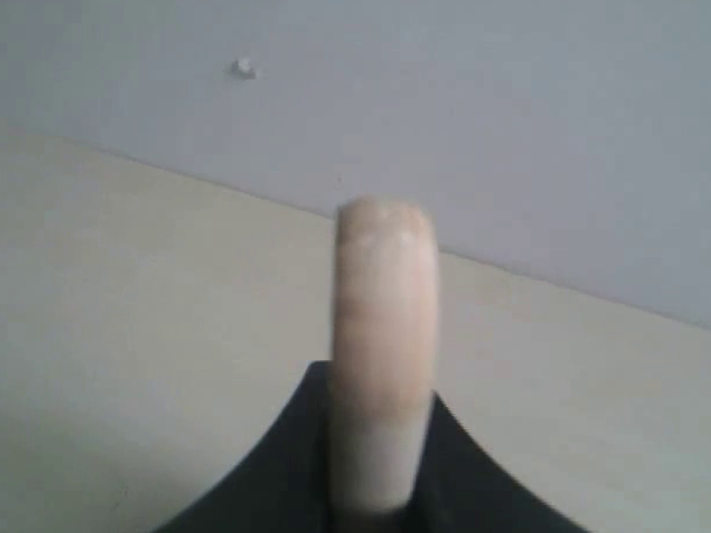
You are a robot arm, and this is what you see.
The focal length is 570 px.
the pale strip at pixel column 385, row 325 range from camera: 70 millimeters
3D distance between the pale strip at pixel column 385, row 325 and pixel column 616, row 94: 335 millimeters
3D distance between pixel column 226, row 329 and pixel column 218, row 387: 49 millimeters
